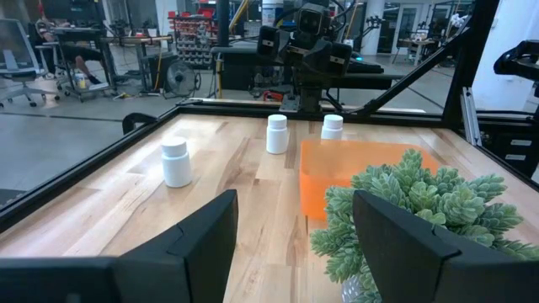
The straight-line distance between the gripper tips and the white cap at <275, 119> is 42 cm.
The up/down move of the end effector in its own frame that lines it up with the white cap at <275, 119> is 6 cm down.
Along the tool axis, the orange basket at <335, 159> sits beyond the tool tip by 30 cm.
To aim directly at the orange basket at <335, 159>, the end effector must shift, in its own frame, down.
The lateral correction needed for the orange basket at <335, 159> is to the right.
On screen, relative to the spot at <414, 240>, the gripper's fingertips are higher.
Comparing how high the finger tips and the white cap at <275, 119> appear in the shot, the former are lower.
